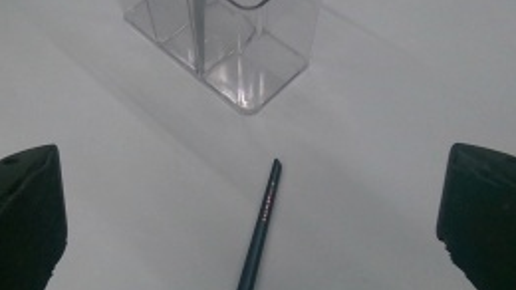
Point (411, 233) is 0.0 inches above the tabletop.
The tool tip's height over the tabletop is 4.8 inches.
